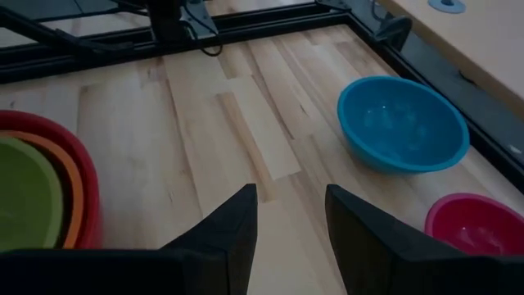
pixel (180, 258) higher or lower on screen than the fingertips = lower
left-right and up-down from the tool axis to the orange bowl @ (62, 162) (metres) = 0.178 to the left, 0.032 down
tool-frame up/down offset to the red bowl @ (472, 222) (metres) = 0.118 down
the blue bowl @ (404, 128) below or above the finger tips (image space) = above
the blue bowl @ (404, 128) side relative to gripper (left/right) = right
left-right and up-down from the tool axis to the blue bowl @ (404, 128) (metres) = 0.183 to the right, 0.048 down
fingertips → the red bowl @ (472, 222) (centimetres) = 28.1
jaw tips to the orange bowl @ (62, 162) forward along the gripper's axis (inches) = 4.1
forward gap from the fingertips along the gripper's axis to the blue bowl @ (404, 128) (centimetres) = 26.0
